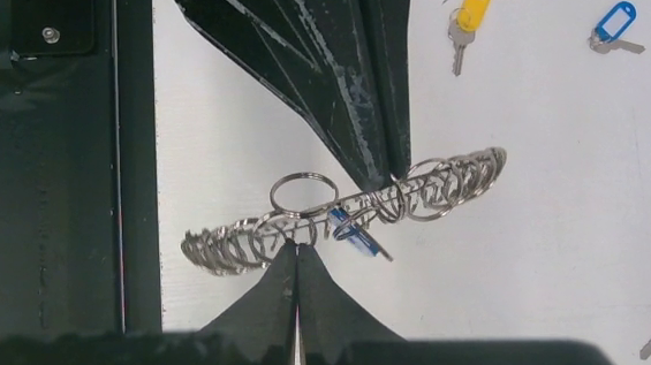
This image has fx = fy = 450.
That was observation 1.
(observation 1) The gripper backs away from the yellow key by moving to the left.
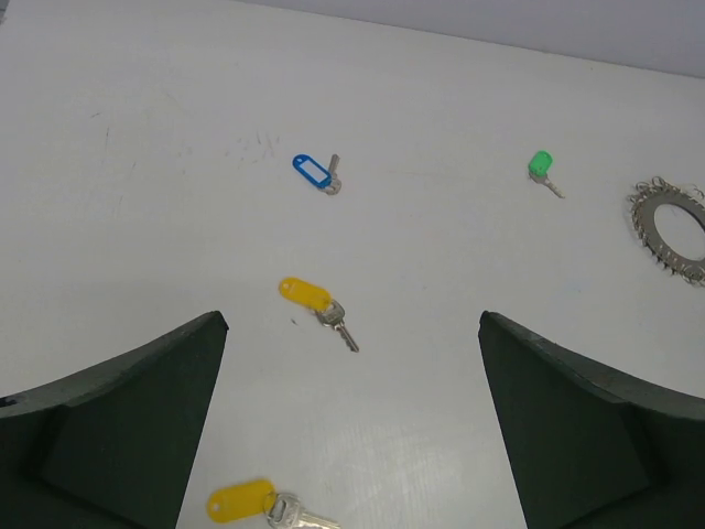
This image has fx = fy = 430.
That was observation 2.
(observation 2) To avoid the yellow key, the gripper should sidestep right.
